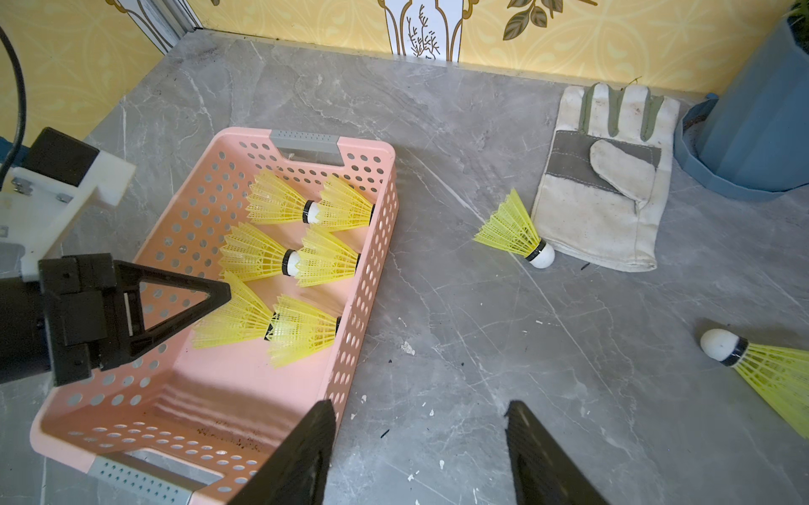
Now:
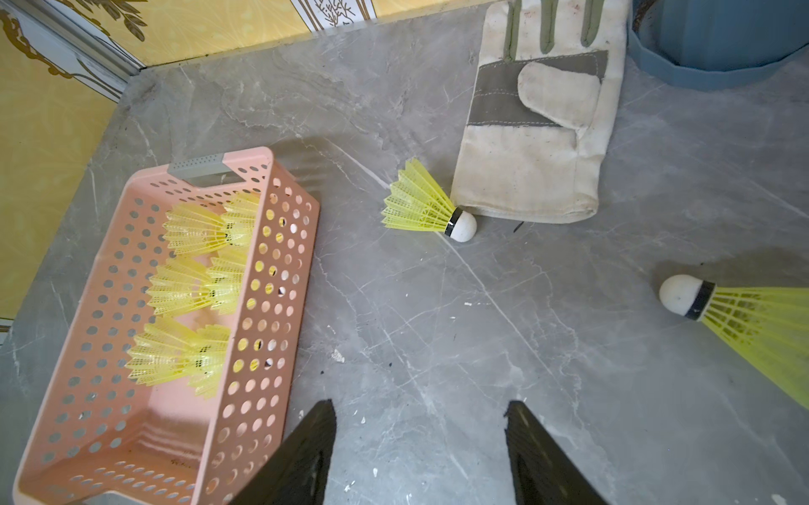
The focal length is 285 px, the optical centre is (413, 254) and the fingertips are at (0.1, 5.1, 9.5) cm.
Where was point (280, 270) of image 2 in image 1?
[374, 255]
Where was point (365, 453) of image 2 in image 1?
[431, 444]
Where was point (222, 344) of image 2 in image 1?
[301, 315]
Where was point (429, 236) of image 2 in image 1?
[505, 256]
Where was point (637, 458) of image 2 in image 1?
[681, 473]
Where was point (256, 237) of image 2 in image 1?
[375, 220]
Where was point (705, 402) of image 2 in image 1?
[732, 433]
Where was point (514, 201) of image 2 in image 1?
[585, 245]
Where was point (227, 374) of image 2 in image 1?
[341, 343]
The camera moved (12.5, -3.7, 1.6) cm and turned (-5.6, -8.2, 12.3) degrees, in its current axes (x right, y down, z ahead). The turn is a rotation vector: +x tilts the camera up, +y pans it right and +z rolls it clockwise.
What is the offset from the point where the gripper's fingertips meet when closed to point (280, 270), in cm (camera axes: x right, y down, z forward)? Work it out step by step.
Match in image 1: (374, 255)
Lens distortion: small
Without the rotation = (374, 255) rotated by (5.6, 8.2, -12.3) degrees = (413, 231)
Parallax in x = 413 − 280 = 133 px
Pixels from centre = 413 − 413 = 0 px
Depth = (focal length × move right − pixels from centre × move ahead) / parallax = (285 × 12.5 − 0 × 1.6) / 133 = (3562.5 − 0) / 133 = 3562.5 / 133 = 26.8 cm
Right of the camera = (x − centre x) × depth / focal length = (280 − 413) × 26.8 / 285 = -12.5 cm
Down from the camera = (y − centre y) × depth / focal length = (270 − 254) × 26.8 / 285 = 1.5 cm
Offset = (right, down, depth) − fingertips = (-12.5, 1.5, 26.8) − (0.1, 5.1, 9.5) = (-12.6, -3.6, 17.3) cm
Would the fingertips close on that exact spot? no
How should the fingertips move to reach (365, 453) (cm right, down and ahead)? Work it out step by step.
Match in image 1: (431, 444)
Lens distortion: small
Without the rotation = (431, 444) rotated by (5.6, 8.2, -12.3) degrees = (507, 399)
Parallax in x = 507 − 365 = 142 px
Pixels from centre = 507 − 413 = 94 px
Depth = (focal length × move right − pixels from centre × move ahead) / parallax = (285 × 12.5 − 94 × 1.6) / 142 = (3562.5 − 150.4) / 142 = 3412.1 / 142 = 24.0 cm
Right of the camera ≈ -4.1 cm
Down from the camera ≈ 15.7 cm
Offset = (right, down, depth) − fingertips = (-4.1, 15.7, 24.0) − (0.1, 5.1, 9.5) = (-4.2, 10.6, 14.5) cm
Would the fingertips close on that exact spot? no
